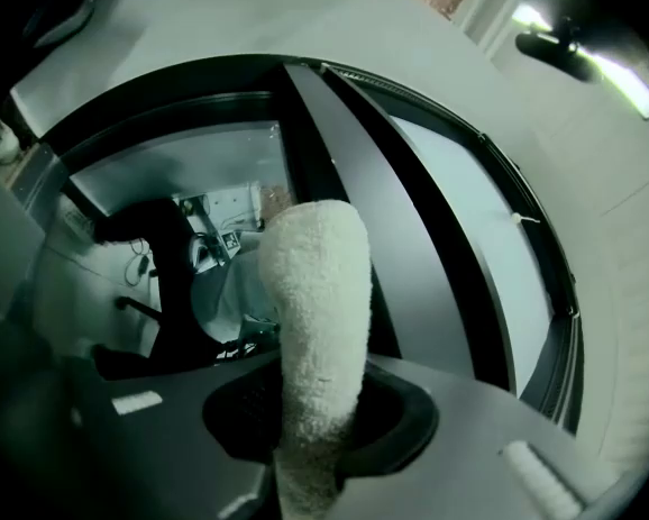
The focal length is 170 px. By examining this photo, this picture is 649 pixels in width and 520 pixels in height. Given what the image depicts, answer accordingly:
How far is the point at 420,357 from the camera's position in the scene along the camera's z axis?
8.9 cm

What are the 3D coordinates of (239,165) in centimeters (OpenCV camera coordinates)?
(-30.7, -34.5, 53.7)

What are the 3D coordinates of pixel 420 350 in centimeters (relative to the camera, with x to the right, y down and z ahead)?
(5.3, 5.0, 8.0)

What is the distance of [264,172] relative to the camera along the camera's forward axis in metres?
0.610

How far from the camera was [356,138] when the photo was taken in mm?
143

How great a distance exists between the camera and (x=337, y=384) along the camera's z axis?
0.069 metres

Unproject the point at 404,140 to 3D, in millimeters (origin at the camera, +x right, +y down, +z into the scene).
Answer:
(83, -124, 147)

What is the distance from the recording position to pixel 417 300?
9.0 cm

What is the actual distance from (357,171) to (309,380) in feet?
0.453

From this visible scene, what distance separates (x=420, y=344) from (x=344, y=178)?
116mm

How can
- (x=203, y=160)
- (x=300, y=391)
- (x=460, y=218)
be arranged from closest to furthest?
(x=300, y=391), (x=460, y=218), (x=203, y=160)

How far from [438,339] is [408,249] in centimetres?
5.8

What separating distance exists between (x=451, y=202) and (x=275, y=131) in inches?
20.70

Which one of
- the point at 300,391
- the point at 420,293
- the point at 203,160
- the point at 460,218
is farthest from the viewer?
the point at 203,160

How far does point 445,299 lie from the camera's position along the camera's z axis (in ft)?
0.314

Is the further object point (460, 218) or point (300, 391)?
point (460, 218)

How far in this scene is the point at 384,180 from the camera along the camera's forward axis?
12.5cm

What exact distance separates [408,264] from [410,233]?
0.025 metres

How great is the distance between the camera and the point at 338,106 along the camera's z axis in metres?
0.173

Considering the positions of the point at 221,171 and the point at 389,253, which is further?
the point at 221,171

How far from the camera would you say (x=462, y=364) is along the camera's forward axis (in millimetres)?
86

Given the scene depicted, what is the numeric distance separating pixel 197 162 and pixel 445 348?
743mm

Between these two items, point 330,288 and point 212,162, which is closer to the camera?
point 330,288
